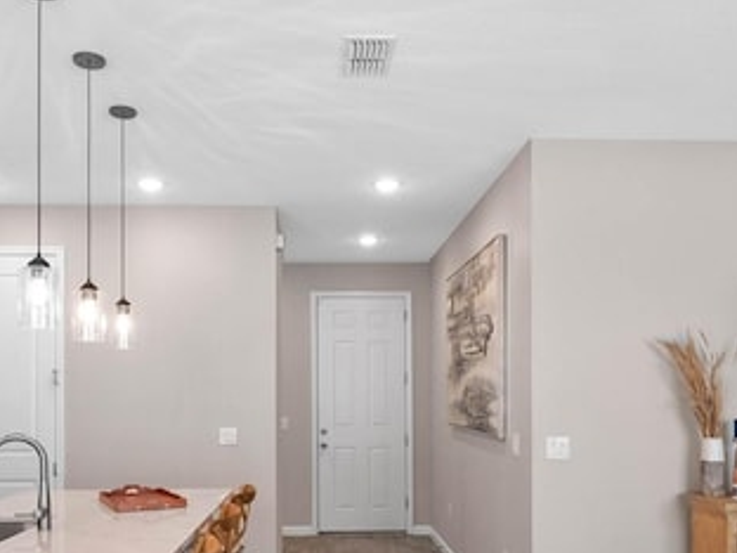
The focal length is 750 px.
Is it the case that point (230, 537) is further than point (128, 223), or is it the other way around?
point (128, 223)

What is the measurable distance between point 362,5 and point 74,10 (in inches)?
38.1

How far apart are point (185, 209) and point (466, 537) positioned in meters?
3.09

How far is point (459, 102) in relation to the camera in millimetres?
3526

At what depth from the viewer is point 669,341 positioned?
3.93 m

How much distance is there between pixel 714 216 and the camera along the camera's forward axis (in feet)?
13.3

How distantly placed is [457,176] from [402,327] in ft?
9.63

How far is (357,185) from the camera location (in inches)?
189

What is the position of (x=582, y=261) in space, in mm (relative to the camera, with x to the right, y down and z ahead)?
(1085, -60, 3942)

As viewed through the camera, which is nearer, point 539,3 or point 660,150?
point 539,3

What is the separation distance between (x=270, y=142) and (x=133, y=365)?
1.96m

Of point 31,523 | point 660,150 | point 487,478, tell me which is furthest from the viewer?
point 487,478

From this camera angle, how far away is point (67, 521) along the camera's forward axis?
290 centimetres

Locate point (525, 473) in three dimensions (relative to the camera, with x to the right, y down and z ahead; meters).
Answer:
(0.83, 1.05, 3.92)

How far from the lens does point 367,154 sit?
4.22 meters

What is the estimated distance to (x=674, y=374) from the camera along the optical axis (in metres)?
3.91

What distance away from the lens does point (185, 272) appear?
511 cm

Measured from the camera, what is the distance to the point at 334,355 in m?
7.29

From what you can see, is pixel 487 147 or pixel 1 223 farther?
pixel 1 223

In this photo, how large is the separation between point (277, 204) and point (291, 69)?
212 centimetres

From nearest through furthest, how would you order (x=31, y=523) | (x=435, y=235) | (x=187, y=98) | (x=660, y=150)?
(x=31, y=523), (x=187, y=98), (x=660, y=150), (x=435, y=235)

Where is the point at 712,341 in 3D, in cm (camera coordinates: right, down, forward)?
(176, 35, 394)

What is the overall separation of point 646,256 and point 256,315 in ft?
8.10
